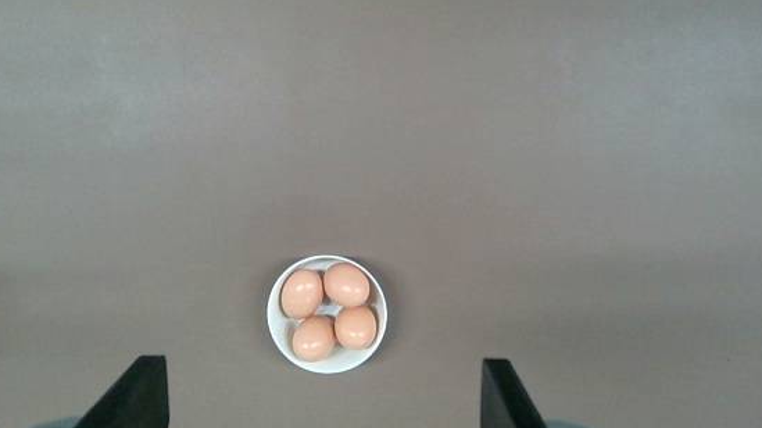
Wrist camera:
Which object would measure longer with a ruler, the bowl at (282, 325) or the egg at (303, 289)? The bowl
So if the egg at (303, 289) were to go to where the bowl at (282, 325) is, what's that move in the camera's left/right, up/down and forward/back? 2.4 cm to the left / 4.2 cm down / 2.1 cm forward
